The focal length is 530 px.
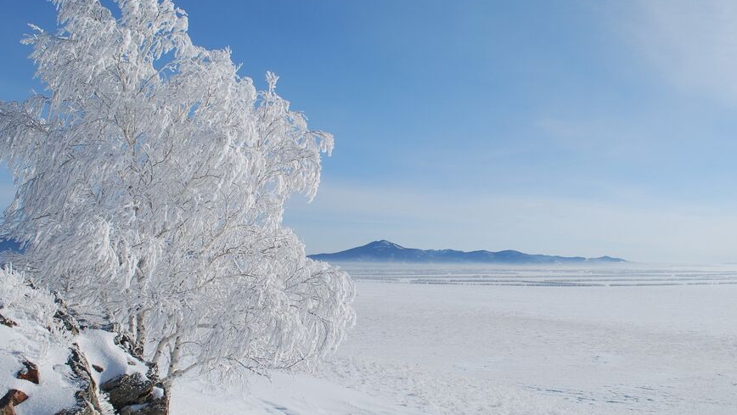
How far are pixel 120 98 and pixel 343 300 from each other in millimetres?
4676

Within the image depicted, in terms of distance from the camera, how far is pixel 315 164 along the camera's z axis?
9286mm

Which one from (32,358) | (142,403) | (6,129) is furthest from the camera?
(6,129)

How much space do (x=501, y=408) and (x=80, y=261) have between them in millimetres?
12760

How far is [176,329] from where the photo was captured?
8.69 meters

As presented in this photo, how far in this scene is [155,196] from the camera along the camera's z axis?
7637 mm

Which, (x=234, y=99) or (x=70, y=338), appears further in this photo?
(x=234, y=99)

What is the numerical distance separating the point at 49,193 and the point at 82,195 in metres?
0.42

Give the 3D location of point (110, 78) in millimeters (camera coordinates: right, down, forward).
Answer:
(-3914, -1956, 7908)

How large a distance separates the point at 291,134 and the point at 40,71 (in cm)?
402

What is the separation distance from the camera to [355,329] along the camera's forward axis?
30.2 meters

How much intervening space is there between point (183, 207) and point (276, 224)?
5.96 ft

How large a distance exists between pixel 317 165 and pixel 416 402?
9.70 metres

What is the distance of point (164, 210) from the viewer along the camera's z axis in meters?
7.47

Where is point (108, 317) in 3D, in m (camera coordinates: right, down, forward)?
(-3.70, 1.57, 7.43)

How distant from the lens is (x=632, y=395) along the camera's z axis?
1761 centimetres

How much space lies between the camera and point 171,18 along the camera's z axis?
881 cm

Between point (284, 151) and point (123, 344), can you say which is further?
point (284, 151)

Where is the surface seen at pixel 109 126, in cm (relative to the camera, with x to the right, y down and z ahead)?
(-386, -121, 778)

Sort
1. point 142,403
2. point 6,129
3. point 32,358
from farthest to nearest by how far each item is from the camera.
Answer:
point 6,129
point 142,403
point 32,358

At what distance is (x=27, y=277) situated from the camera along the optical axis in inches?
283

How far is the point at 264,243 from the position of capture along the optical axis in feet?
30.0

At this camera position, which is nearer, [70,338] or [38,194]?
[70,338]
